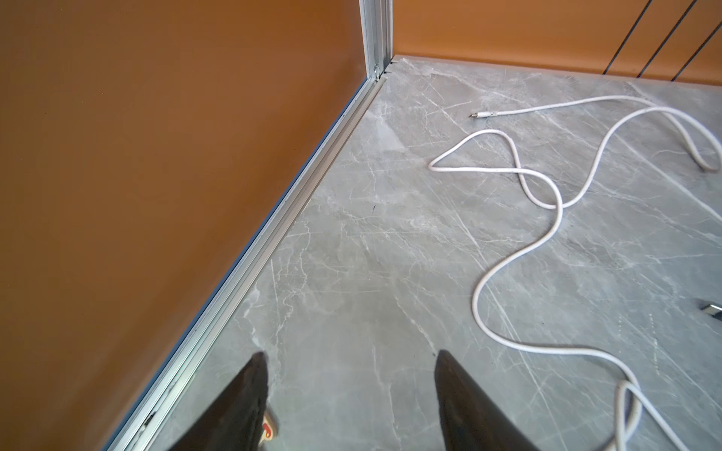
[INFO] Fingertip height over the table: 121 mm
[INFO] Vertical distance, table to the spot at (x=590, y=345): 0 mm
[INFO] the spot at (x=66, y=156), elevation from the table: 144 mm
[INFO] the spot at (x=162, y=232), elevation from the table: 64 mm
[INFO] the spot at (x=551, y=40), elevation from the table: 16 mm
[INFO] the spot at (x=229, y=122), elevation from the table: 91 mm
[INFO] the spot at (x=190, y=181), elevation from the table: 79 mm
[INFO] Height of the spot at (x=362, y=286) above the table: 0 mm
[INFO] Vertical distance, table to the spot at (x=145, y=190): 99 mm
